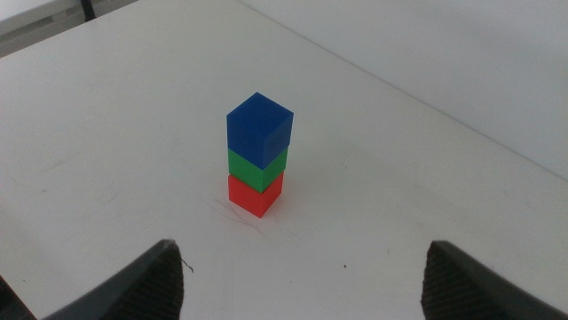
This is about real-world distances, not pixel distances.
Find the distance between the spot at <289, 124> and the spot at <219, 220>.
Answer:
16.7 cm
Let me know whether the spot at <556, 116> is farther from the camera than 90 cm.
Answer:
no
Can you tell how far the spot at <428, 180> is from the camera?
Answer:
59.2 cm
how much behind the spot at <384, 279> is the spot at <366, 49>
Answer:
22.8 cm
